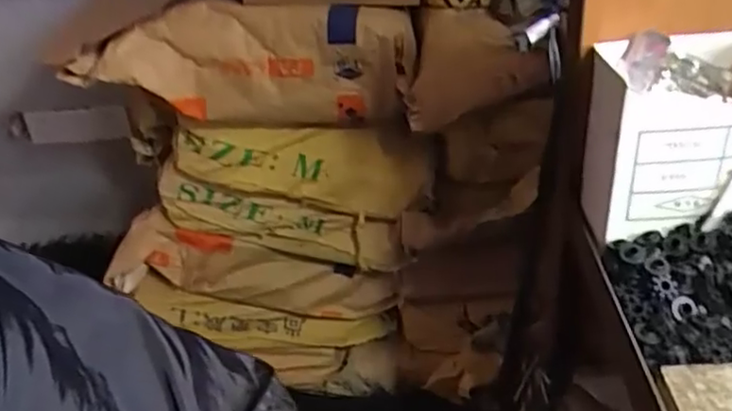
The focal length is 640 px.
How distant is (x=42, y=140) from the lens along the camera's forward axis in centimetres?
173.6

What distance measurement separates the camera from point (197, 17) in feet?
3.18

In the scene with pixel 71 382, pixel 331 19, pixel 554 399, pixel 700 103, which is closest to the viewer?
pixel 71 382

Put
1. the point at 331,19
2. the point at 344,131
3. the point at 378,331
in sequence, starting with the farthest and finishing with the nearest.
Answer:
the point at 378,331 > the point at 344,131 > the point at 331,19

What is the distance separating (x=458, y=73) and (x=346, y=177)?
260 millimetres

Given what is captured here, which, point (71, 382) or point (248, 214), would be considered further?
point (248, 214)

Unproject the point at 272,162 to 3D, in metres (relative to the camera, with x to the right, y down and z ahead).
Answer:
(-0.162, -0.076, 1.116)

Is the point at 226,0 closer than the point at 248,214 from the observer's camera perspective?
Yes

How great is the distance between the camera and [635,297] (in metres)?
0.47

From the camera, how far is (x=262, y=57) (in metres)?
0.98

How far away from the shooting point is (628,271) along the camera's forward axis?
19.51 inches

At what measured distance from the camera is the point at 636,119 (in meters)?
0.47

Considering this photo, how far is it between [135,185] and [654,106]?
151.0 centimetres

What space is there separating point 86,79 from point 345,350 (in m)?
0.75

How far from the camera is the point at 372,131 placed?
1.10 m

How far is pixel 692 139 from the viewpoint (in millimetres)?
480

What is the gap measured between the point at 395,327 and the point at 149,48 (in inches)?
29.25

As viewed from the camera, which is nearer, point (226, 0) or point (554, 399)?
point (554, 399)

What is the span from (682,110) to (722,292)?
5.37 inches

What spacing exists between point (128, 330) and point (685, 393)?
32.8 cm

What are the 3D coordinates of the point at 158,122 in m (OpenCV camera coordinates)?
(-0.441, -0.177, 1.366)

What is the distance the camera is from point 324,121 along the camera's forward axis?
104.8 centimetres

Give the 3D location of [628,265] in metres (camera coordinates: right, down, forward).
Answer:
(0.204, 0.047, 0.496)
